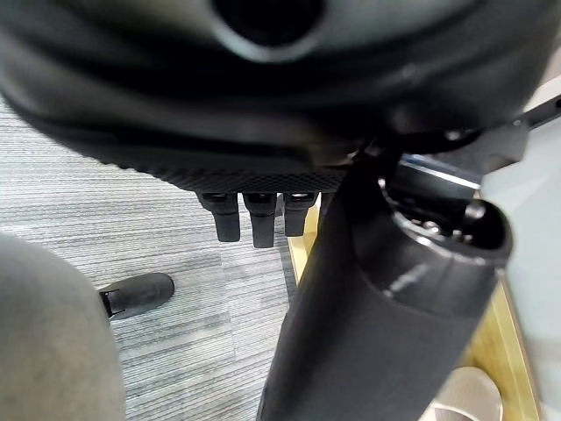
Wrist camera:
Range to point 299,108? Reply in plain English.

The depth is 5.2 centimetres.

Please compute the straight-line distance between point 445,97 and point 168,285. Reply in plain English.

~55.7 centimetres

Figure out whether point 445,97 or point 168,285 is nearer the camera. Reply in plain English.

The nearer one is point 445,97.

Tell me if point 145,220 is beyond 100 centimetres from the camera.

No.

